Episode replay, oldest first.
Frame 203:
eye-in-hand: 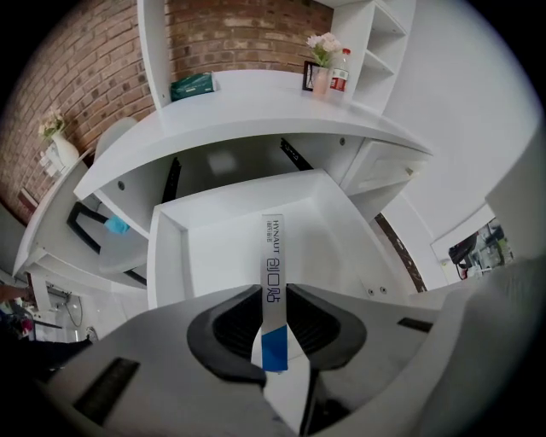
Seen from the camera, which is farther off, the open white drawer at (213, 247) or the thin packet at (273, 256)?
The open white drawer.
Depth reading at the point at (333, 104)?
7.3 inches.
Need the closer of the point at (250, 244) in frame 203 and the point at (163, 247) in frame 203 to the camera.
The point at (163, 247) in frame 203.
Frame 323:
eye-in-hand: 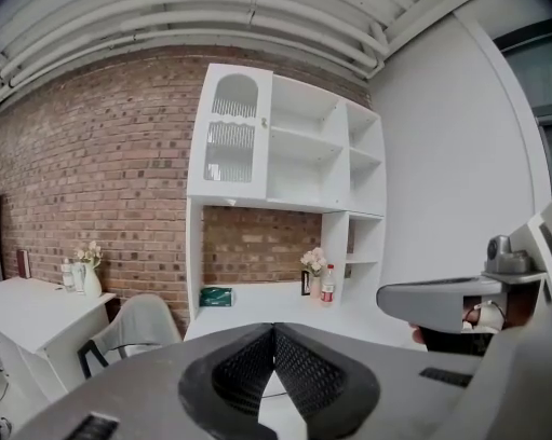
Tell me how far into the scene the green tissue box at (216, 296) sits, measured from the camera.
28.4 inches.
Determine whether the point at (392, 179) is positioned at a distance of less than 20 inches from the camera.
No.
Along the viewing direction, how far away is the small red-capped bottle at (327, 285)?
30.4 inches.
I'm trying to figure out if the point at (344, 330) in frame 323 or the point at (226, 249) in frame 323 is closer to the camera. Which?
The point at (344, 330) in frame 323.
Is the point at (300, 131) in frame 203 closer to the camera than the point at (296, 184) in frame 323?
Yes.
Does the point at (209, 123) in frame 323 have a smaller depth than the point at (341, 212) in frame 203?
No.
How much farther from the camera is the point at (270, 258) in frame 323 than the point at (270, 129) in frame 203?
34.8 inches.
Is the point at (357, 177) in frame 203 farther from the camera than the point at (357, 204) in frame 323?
No.
